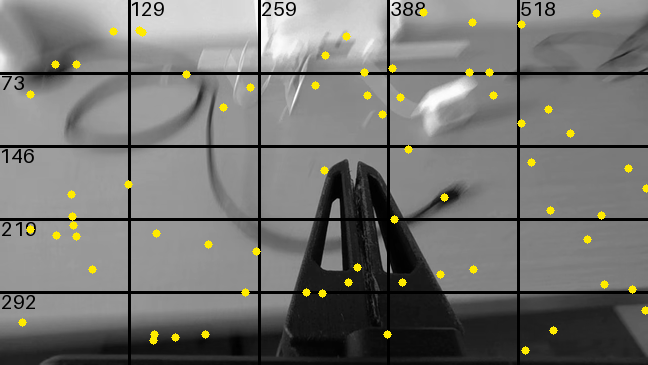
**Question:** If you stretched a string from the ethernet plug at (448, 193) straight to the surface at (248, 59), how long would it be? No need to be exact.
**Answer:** 410 millimeters.

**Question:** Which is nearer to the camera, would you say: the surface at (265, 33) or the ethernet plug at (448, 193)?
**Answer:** The ethernet plug at (448, 193).

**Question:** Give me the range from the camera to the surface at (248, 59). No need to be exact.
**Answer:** 575 millimeters.

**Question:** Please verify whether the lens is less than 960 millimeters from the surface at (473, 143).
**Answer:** Yes.

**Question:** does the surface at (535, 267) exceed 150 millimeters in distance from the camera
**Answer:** Yes.

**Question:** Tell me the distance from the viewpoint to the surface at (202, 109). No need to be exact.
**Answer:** 483 millimeters.

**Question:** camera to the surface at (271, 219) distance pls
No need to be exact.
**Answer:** 351 millimeters.

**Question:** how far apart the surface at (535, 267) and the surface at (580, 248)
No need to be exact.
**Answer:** 52 millimeters.

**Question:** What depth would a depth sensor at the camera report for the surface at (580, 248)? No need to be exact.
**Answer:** 312 millimeters.

